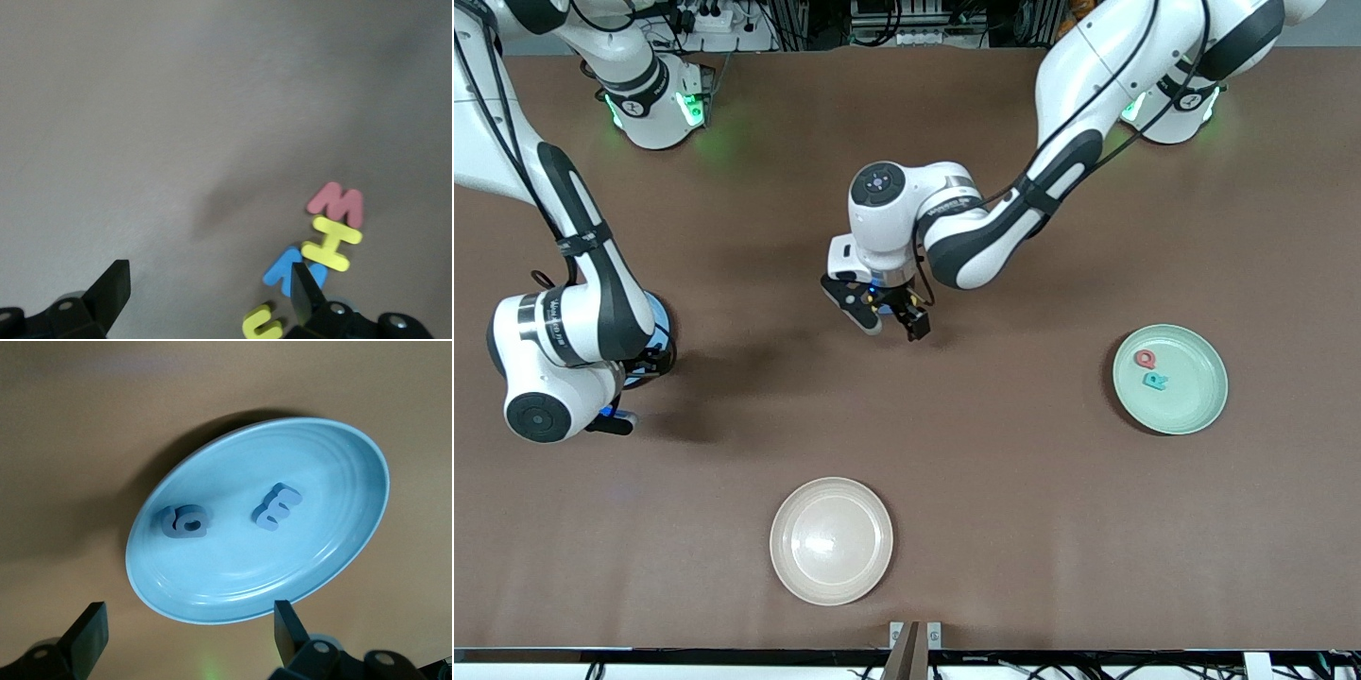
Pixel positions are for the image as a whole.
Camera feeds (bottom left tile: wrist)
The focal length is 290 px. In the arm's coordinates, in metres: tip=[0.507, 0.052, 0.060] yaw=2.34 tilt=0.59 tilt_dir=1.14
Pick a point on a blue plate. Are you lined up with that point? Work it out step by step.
Blue plate: pixel (331, 467)
Going straight down, the gripper lands at: (176, 539)
Gap right in the picture ≈ 0.115 m
Gap up in the picture ≈ 0.036 m
Picture right, in the arm's axes = (cos(yaw), sin(yaw)) = (cos(2.34), sin(2.34)) = (-0.696, 0.718)
Picture up, in the arm's axes = (-sin(yaw), cos(yaw)) = (-0.718, -0.696)
Move = gap right × picture right + gap up × picture up = 0.115 × (-0.696, 0.718) + 0.036 × (-0.718, -0.696) = (-0.106, 0.058) m
Target = tip + move = (0.507, 0.052) + (-0.106, 0.058) = (0.401, 0.110) m
Distance to move = √((-0.106)² + 0.058²) = 0.121 m
Lined up (within 0.02 m)? 0.121 ≥ 0.02, so no
